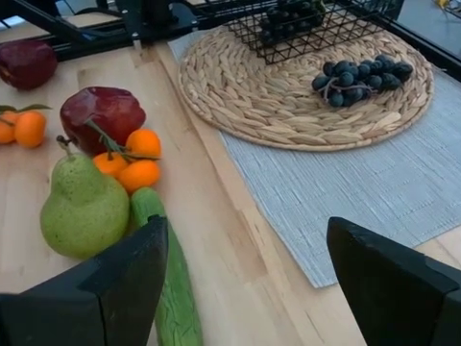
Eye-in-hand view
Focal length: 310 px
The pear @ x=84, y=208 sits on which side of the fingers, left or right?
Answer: left
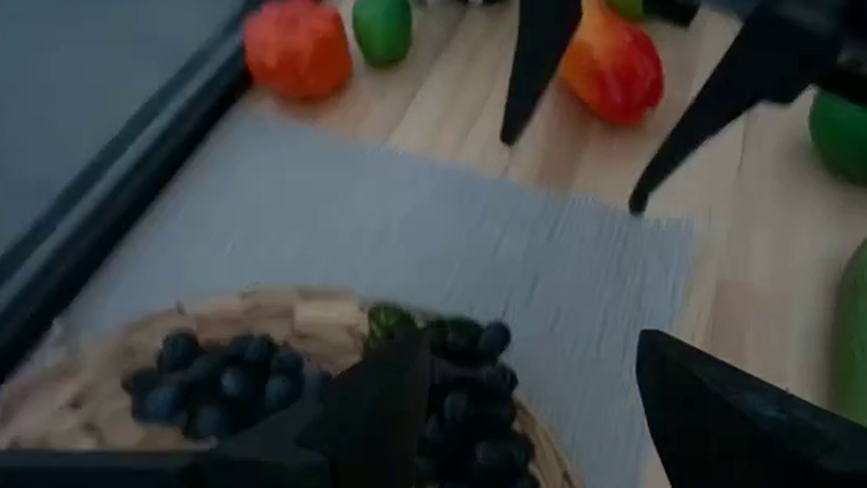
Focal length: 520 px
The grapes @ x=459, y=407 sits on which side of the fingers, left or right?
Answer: left
